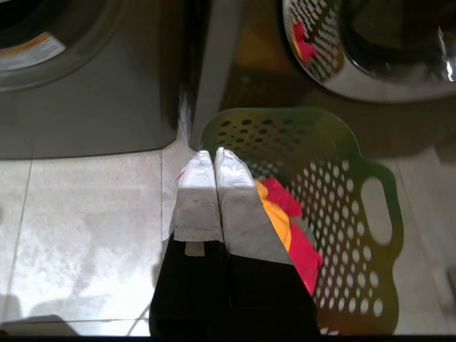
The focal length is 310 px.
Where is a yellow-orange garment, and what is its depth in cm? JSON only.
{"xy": [278, 216], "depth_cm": 60.3}
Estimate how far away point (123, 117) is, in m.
0.662
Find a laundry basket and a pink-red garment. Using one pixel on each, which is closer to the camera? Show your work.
Laundry basket: pixel (295, 144), depth: about 63.9 cm
Pink-red garment: pixel (278, 195), depth: about 70.7 cm
Comparison: 63.9 < 70.7
Answer: laundry basket
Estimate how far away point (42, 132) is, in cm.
67.7
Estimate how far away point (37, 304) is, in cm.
66.5
